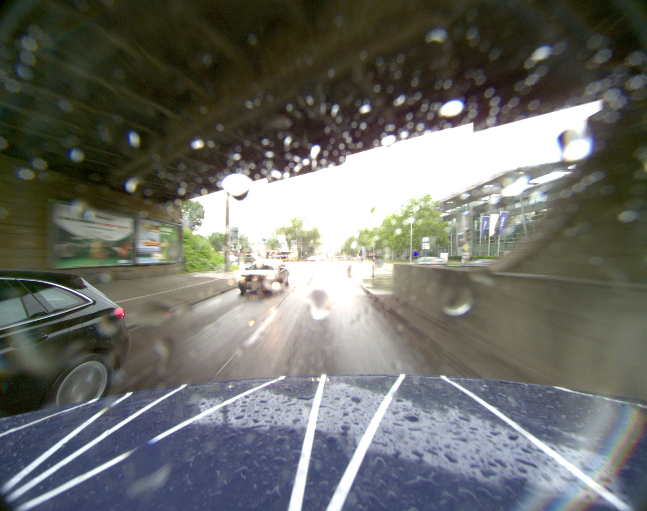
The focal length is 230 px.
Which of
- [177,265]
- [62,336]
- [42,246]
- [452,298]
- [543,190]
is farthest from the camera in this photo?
[543,190]

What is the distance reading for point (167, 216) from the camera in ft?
51.5

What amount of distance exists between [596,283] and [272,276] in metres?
9.17

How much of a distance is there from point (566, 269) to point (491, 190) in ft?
209

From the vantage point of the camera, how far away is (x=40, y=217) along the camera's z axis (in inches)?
342

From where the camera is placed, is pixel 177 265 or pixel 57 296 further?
pixel 177 265

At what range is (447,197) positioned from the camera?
6354 cm

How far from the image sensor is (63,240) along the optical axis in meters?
9.33

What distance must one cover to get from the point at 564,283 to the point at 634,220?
174 centimetres

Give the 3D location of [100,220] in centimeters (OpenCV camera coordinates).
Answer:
(-1042, -161, 1091)

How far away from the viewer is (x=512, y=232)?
204 feet

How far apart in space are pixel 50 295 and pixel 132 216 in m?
12.4

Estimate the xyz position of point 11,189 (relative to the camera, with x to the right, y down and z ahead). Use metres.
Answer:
(-10.47, -2.20, 7.87)

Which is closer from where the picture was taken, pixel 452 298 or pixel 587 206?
pixel 452 298

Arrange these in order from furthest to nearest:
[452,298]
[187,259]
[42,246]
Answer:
[187,259], [42,246], [452,298]

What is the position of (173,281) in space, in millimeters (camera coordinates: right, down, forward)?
(-8632, 1515, 13369)

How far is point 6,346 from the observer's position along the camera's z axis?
175 cm

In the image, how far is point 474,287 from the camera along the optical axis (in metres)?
3.33

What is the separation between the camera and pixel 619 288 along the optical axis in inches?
173

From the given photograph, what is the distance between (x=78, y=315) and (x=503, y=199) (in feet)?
245

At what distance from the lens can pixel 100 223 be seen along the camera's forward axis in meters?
10.9

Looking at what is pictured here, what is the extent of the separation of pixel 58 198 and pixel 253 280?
829 cm

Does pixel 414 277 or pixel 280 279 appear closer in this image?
pixel 414 277
